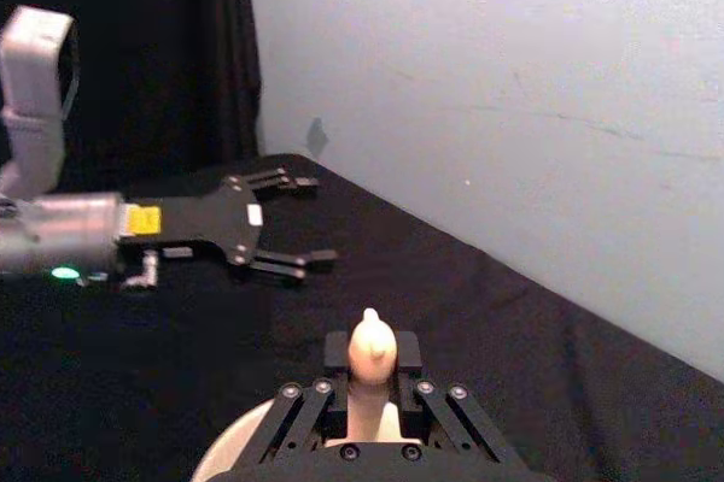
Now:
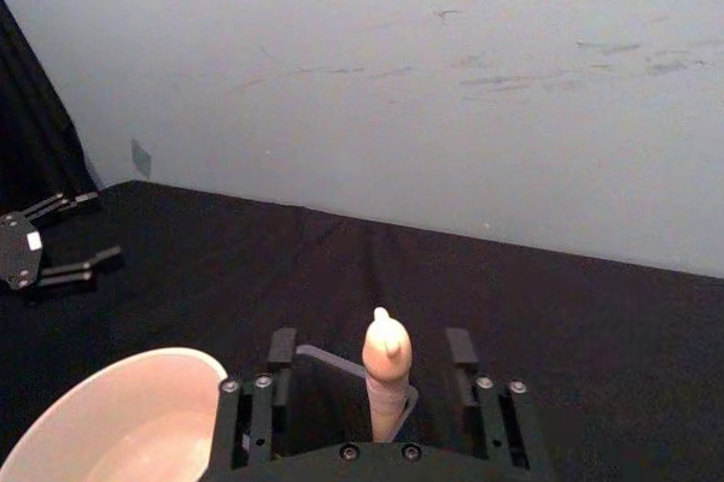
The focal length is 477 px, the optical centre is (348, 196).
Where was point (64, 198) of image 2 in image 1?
[282, 174]
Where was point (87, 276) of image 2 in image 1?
[300, 274]
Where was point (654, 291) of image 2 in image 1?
out of view
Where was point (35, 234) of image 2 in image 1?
[256, 207]
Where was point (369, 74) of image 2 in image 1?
[652, 147]
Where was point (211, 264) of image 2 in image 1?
[380, 282]
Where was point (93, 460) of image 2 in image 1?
out of view
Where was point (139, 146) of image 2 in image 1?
[320, 126]
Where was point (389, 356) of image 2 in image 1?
moved
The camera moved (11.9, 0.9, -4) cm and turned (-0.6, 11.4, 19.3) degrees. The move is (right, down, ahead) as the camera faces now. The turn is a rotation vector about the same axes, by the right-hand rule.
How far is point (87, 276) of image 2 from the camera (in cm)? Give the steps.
Same point in image 1: (300, 274)
Lens distortion: small
Without the rotation = (300, 274) rotated by (0.6, -11.4, -19.3) degrees = (232, 300)
Disparity in x = 232 − 87 = 145 px
Pixels from centre = 232 − 348 = -116 px
Depth = (focal length × move right − pixels from centre × move ahead) ÷ disparity = (477 × 11.9 − (-116) × (-4)) ÷ 145 = (5676.3 − 464) ÷ 145 = 5212.3 ÷ 145 = 35.9 cm
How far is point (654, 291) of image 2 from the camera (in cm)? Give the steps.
Same point in image 1: out of view, so can't triangulate
Estimated depth ≈ 35.7 cm
